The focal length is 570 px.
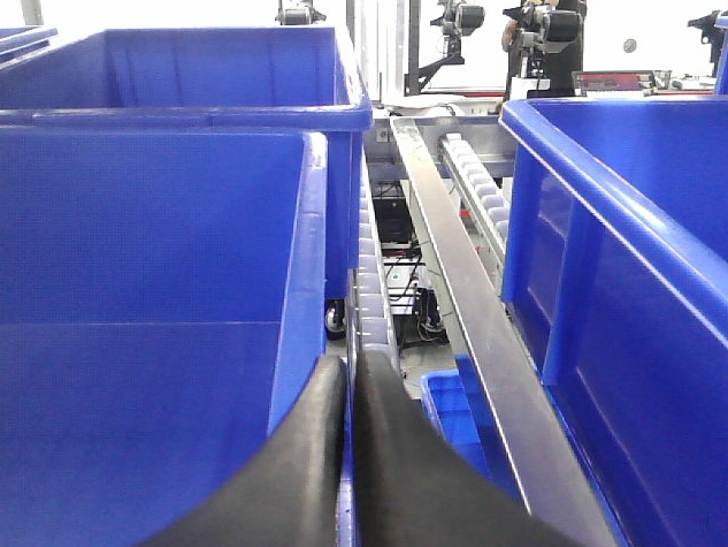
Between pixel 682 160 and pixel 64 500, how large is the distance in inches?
19.31

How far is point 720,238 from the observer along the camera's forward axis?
49.5cm

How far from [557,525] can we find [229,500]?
10.82 inches

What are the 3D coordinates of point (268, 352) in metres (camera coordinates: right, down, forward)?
(-0.072, 0.060, 0.429)

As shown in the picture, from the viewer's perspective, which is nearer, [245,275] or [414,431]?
[414,431]

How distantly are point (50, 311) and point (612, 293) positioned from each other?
0.409 meters

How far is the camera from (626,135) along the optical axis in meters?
0.441

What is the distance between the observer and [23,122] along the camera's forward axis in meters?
0.392

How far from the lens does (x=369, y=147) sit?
0.960 m

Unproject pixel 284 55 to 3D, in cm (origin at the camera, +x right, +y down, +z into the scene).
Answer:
(-11.8, -32.4, 83.2)

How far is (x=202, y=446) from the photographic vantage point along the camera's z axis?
354mm

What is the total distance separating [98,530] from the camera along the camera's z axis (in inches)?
11.98

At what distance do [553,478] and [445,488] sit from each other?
0.281 meters

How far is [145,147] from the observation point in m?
0.393

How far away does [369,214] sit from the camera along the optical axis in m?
0.685

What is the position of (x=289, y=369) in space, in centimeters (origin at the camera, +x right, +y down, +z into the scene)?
(-2.5, 3.2, 19.0)

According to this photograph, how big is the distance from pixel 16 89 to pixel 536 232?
512 millimetres

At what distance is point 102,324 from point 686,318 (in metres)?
0.407

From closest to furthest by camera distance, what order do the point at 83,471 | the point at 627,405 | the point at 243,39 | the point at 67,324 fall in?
the point at 627,405
the point at 83,471
the point at 67,324
the point at 243,39

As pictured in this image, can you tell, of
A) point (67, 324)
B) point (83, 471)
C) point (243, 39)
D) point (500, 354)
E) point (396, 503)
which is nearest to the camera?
point (396, 503)

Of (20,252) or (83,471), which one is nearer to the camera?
(83,471)

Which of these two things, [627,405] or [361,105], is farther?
[361,105]

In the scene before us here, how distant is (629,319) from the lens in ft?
0.999
